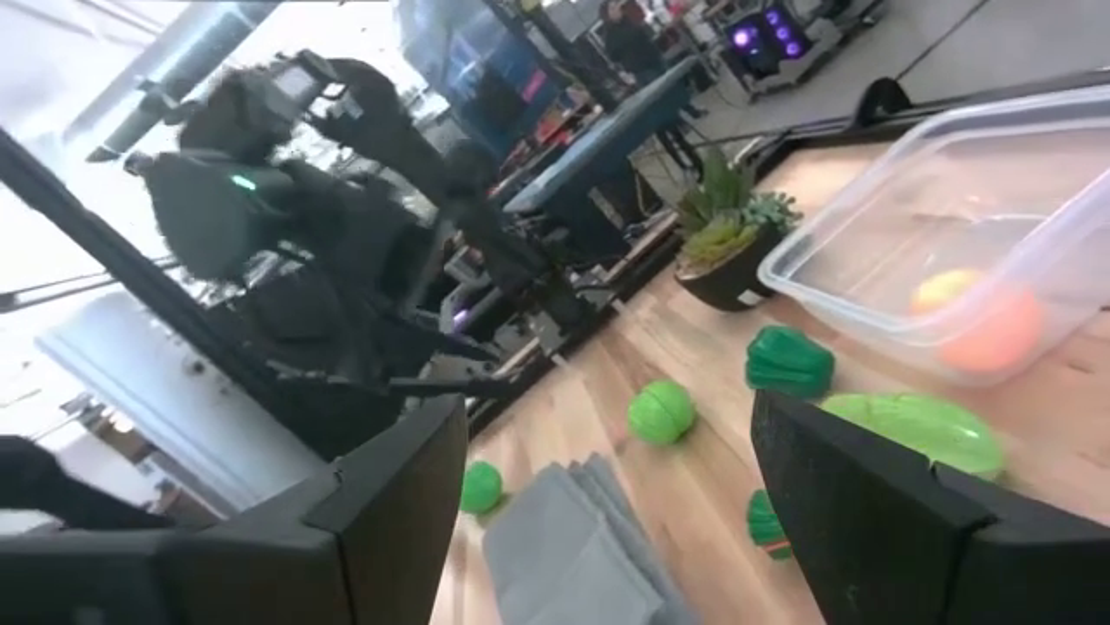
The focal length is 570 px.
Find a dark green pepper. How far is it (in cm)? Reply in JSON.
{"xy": [791, 365], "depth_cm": 35.4}
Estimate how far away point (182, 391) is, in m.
3.556
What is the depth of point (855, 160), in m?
0.585
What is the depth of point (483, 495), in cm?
55.9
